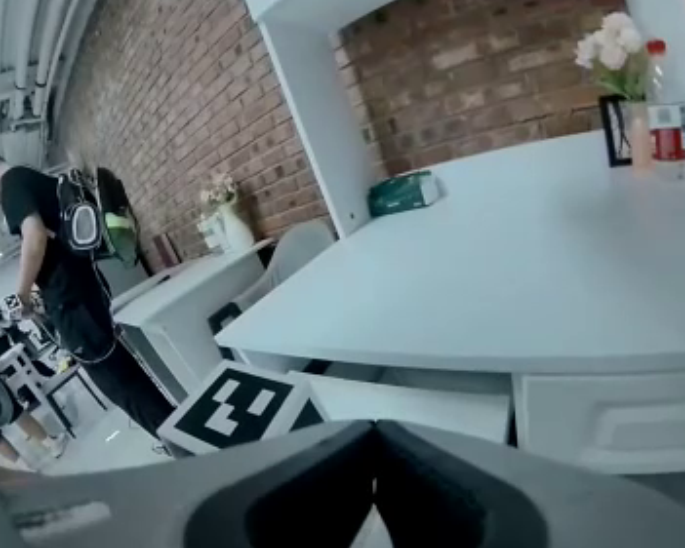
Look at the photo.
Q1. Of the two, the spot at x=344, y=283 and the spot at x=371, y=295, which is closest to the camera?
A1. The spot at x=371, y=295.

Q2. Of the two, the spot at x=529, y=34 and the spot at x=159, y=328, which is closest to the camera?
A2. The spot at x=529, y=34.

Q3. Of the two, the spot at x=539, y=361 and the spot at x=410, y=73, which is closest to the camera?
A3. The spot at x=539, y=361.

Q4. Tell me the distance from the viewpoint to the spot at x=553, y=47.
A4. 48 centimeters.

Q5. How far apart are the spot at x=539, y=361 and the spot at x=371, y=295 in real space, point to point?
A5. 21 centimeters.

